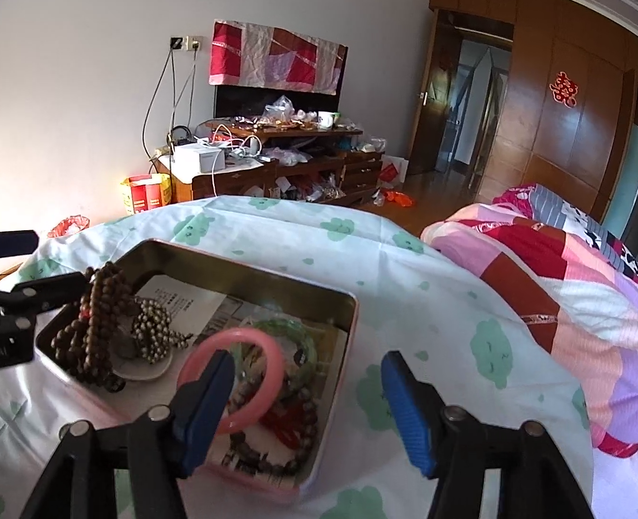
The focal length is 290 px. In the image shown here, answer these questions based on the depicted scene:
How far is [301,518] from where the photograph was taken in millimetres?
110

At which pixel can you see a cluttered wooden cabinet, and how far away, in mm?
(275, 166), 1329 mm

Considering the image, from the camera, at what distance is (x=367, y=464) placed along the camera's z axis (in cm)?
14.3

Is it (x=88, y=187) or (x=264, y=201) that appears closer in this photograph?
(x=264, y=201)

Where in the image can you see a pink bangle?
[238, 376]

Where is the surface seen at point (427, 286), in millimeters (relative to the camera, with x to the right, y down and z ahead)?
(114, 27, 293)

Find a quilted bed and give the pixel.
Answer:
(575, 299)

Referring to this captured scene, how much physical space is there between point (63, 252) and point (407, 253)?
1.359 ft

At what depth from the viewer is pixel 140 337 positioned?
0.539ft

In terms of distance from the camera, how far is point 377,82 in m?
2.080

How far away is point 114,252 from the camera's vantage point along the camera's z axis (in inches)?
10.42

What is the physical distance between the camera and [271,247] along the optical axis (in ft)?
1.067

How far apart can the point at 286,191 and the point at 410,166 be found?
2012 mm

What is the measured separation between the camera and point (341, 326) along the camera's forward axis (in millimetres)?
229

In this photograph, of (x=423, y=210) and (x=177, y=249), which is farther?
(x=423, y=210)

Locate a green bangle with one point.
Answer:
[295, 333]

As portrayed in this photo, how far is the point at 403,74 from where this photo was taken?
89.20 inches

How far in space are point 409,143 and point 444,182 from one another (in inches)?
32.77

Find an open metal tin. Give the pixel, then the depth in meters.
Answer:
(238,264), 0.223 meters

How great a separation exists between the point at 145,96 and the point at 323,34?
1.181 metres

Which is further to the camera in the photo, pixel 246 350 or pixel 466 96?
pixel 466 96

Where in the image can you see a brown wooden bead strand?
(95, 318)

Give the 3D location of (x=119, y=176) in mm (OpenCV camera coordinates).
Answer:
(-982, -437, 1164)
